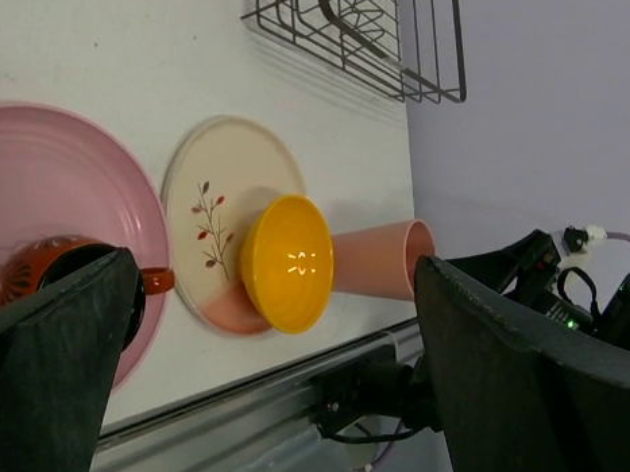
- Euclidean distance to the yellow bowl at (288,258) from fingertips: 37.5 centimetres
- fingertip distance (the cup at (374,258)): 40.2 centimetres
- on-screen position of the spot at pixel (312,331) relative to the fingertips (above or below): below
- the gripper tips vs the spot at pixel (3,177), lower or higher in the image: lower
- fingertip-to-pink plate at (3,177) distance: 25.5 centimetres
